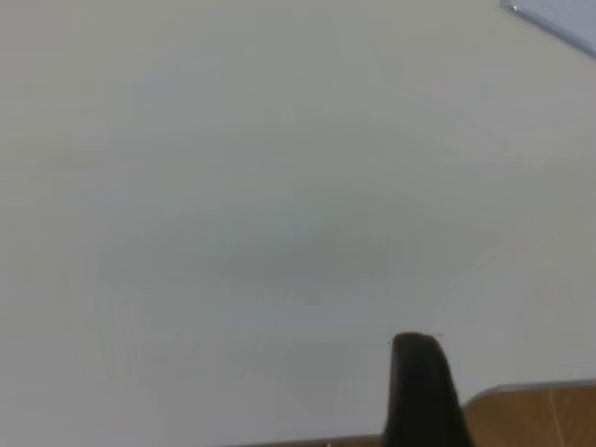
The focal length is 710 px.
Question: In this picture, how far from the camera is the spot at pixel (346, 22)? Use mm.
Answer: 582 mm from the camera.

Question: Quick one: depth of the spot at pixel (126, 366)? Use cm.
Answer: 46.2 cm, roughly.

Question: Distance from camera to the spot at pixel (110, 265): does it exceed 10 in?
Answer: Yes.

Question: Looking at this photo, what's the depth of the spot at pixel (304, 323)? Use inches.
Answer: It's roughly 18.7 in from the lens.

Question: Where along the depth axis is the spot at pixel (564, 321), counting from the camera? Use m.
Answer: It's about 0.475 m away.

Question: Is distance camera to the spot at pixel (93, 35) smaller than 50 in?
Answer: Yes.

